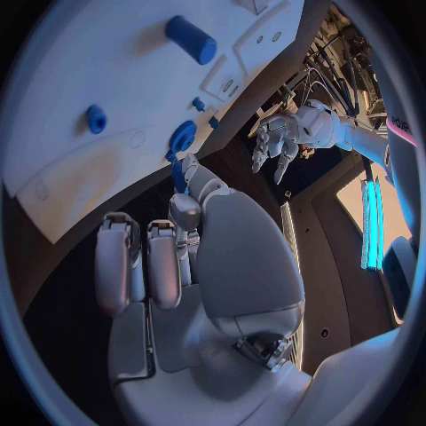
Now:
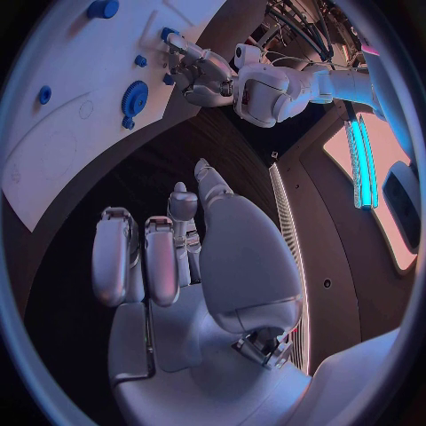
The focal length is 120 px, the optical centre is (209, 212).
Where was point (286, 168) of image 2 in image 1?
[297, 209]
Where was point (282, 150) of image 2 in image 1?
[296, 191]
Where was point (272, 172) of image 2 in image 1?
[283, 210]
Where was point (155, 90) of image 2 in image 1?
[200, 130]
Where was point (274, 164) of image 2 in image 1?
[286, 203]
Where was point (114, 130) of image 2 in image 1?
[156, 161]
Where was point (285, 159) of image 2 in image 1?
[297, 200]
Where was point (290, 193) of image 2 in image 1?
[299, 235]
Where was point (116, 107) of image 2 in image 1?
[164, 142]
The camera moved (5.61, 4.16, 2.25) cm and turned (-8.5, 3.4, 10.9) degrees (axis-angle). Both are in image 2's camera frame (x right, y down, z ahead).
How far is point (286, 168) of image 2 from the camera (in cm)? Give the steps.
In image 1: (297, 209)
Lens distortion: too large to triangulate
Depth by eye ≈ 228.9 cm
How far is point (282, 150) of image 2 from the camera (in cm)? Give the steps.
In image 1: (296, 191)
Lens distortion: too large to triangulate
Depth by eye ≈ 257.5 cm
